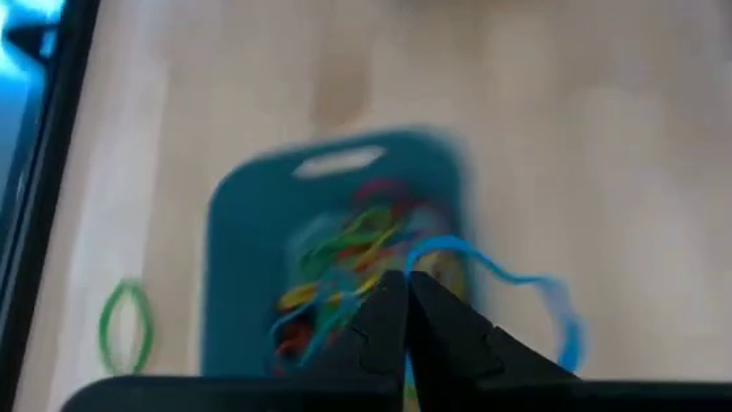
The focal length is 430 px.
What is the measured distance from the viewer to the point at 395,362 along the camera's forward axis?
0.061m

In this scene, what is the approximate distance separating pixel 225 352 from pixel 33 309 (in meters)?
0.252

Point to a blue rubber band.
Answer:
[525, 288]

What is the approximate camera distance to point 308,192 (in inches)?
10.83

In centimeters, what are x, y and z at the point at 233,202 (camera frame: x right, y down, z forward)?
(-7.6, -0.2, 24.6)

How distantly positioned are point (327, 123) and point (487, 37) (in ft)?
0.458

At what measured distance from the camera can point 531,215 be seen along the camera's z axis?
0.272 m

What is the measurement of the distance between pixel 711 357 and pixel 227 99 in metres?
0.388

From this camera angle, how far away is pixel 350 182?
0.277 m

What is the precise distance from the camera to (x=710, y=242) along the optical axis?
0.238 m

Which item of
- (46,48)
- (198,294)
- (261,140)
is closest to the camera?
(198,294)

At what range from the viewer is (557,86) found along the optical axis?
297 millimetres

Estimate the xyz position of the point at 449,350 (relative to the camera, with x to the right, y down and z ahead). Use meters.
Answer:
(0.015, 0.026, 0.075)

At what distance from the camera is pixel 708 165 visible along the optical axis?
0.252 meters

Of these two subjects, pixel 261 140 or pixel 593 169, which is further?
pixel 261 140

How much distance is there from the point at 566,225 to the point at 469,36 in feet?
0.543

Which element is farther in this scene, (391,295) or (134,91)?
(134,91)

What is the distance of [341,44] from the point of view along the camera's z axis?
1.201 ft
